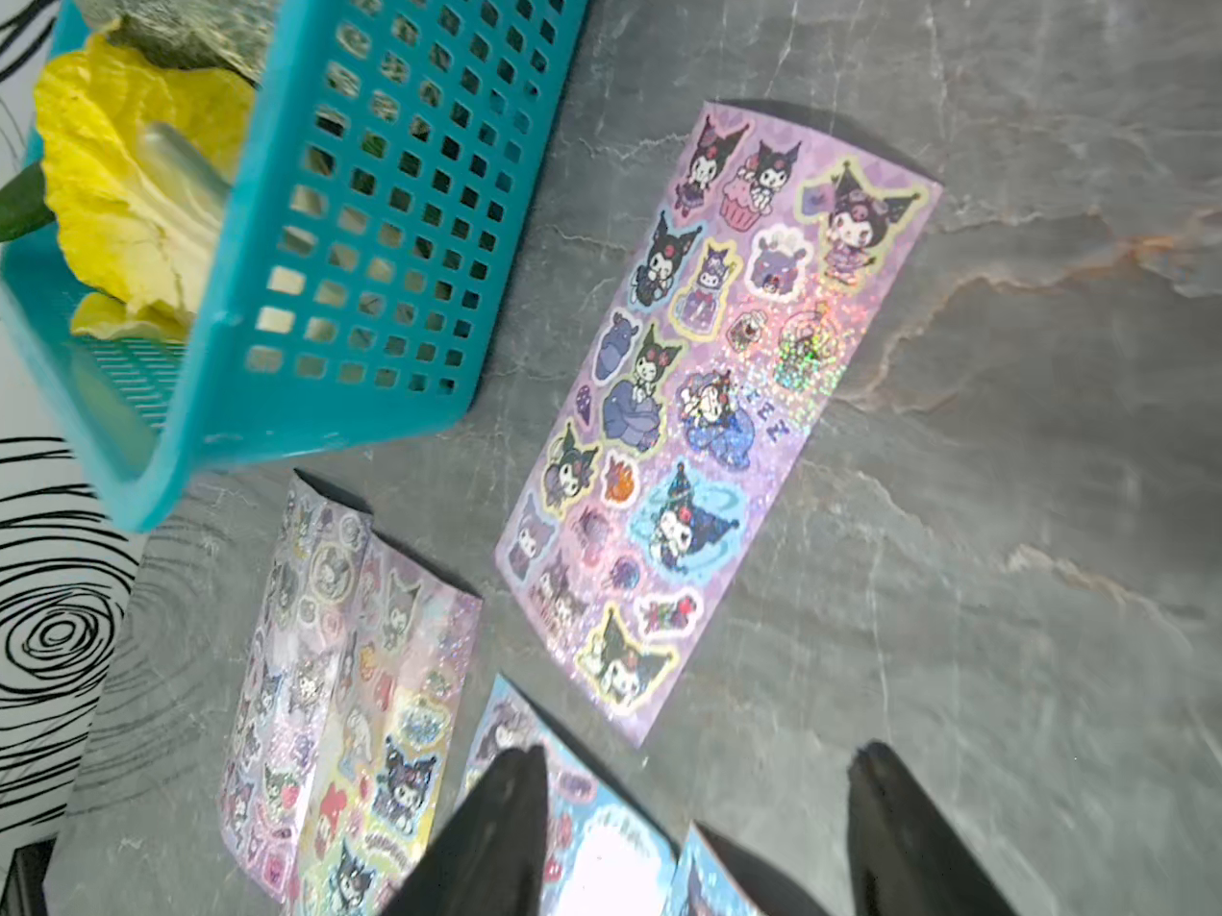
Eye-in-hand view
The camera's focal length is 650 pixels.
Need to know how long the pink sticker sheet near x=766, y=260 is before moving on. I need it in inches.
6.8 in

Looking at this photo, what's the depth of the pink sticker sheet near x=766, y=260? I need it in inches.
7.4 in

